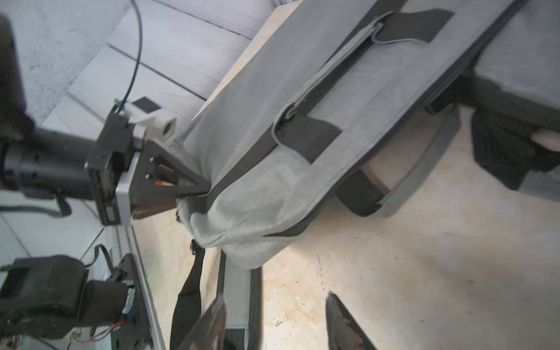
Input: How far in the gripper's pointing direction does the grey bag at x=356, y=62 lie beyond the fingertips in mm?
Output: 134
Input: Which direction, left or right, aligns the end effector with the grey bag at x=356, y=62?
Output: right
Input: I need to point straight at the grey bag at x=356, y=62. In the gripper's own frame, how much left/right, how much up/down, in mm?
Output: right by 68, up by 99
